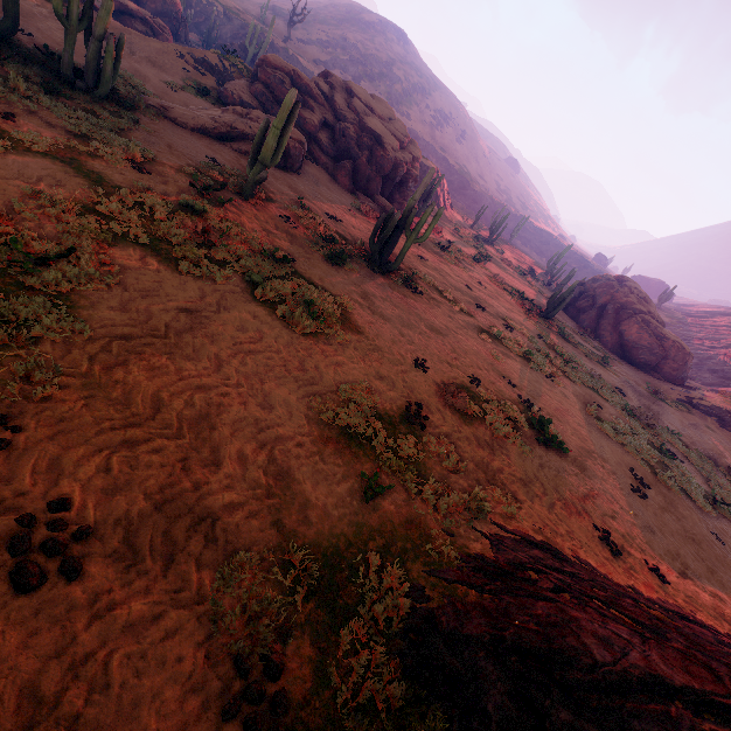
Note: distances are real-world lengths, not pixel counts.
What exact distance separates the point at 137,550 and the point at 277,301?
19.7 ft

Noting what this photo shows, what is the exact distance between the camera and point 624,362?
28.5 meters

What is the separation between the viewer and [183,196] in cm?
972

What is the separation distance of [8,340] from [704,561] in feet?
51.7

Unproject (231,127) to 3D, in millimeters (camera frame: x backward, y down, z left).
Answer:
(-16376, -10395, 5846)

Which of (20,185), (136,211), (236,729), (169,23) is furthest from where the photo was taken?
(169,23)

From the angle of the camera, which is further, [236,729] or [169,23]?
[169,23]

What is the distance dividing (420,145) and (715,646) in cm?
7139

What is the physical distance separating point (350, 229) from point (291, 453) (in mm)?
13282

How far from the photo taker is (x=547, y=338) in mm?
20581

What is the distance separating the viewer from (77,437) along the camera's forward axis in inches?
165

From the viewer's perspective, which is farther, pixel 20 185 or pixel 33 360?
pixel 20 185

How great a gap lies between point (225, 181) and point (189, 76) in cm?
1352

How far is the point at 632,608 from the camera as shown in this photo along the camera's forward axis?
4877 mm

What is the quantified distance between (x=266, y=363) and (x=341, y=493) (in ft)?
9.00

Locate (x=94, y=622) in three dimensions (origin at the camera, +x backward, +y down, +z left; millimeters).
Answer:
(-3156, 2179, 2297)

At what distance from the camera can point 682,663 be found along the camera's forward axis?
13.0 ft

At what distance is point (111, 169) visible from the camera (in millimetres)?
9007

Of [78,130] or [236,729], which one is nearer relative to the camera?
[236,729]

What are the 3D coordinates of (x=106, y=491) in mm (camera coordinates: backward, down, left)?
(-3955, 1330, 2740)

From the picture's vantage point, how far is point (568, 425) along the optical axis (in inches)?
492

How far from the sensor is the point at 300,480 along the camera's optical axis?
5292 millimetres

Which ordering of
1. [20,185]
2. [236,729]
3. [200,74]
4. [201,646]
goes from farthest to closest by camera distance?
[200,74] → [20,185] → [201,646] → [236,729]
